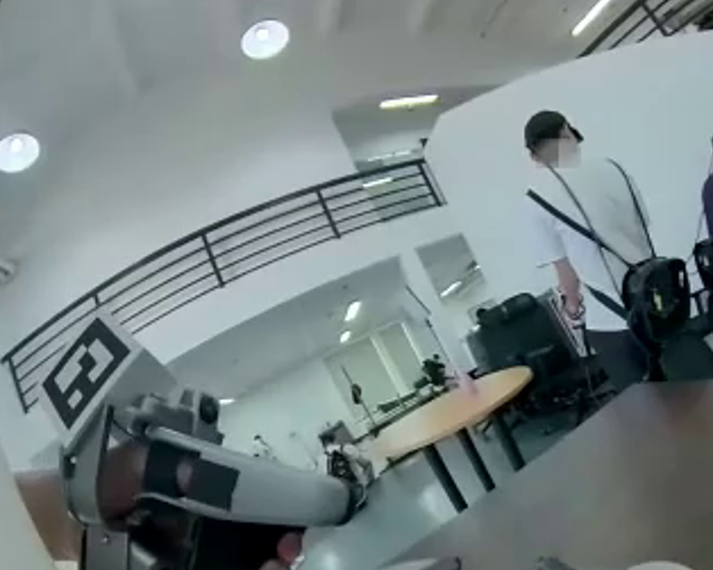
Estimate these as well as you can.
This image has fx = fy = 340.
Query: Guess how far the spot at pixel [498, 264] is from the lens.
Result: 4.20m
Query: What's nearer the camera in this picture, the spot at pixel [598, 98] or the spot at pixel [409, 135]?
Result: the spot at pixel [598, 98]
Query: Say the depth of the spot at pixel [398, 203].
Result: 5.14m
Query: Which of the spot at pixel [223, 264] and the spot at pixel [484, 87] is at the greater distance from the camera?
Result: the spot at pixel [484, 87]
Query: How far off is the spot at pixel [316, 500] from whoever took this picture?
Result: 0.16m
Query: What is the true 3D distance from the spot at pixel [409, 135] to the spot at pixel [223, 264]?
Result: 3.49m
